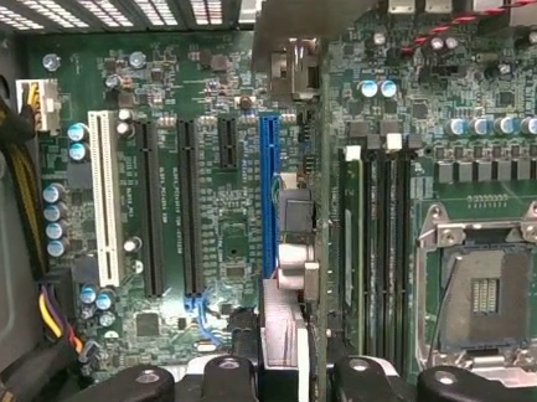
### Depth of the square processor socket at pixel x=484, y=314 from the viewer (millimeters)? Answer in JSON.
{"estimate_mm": 263}

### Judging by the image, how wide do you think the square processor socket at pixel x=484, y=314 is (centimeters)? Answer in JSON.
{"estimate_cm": 4.4}

